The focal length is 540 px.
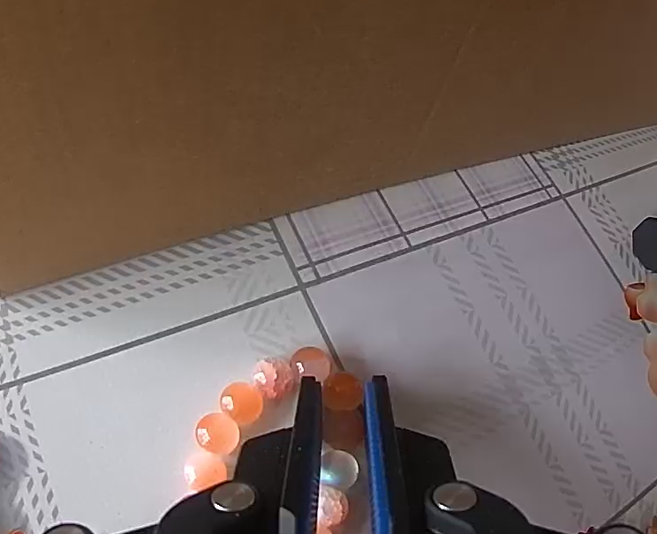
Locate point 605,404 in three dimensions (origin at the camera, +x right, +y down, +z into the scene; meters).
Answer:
(0.082, 0.041, 0.142)

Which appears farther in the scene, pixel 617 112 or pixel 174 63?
pixel 617 112

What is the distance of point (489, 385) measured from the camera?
0.461 ft

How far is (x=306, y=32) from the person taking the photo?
0.094m

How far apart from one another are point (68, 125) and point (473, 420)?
11.8cm

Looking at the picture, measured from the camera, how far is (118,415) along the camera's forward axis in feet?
0.397

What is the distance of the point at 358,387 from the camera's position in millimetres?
132

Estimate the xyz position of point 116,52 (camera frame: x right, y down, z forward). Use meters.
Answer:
(-0.036, -0.036, 0.081)

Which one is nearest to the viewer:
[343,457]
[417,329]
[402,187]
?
[343,457]

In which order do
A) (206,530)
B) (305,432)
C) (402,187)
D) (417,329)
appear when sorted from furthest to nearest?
(402,187)
(417,329)
(305,432)
(206,530)

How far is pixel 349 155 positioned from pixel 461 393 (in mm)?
69

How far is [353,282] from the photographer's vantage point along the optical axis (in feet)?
0.489

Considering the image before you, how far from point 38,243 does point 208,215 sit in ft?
0.147

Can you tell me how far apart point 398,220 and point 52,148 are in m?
0.101

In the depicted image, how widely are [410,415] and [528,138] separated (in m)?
0.103

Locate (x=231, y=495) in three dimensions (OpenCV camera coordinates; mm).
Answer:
(-15, 35, 78)

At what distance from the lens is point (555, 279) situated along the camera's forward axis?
161 mm

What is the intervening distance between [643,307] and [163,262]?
0.153 meters

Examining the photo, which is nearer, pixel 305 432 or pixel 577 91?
pixel 305 432

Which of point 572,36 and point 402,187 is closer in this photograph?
point 572,36

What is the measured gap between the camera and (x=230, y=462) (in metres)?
0.118

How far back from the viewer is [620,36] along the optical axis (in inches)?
5.24

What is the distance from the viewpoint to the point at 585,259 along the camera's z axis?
167 mm
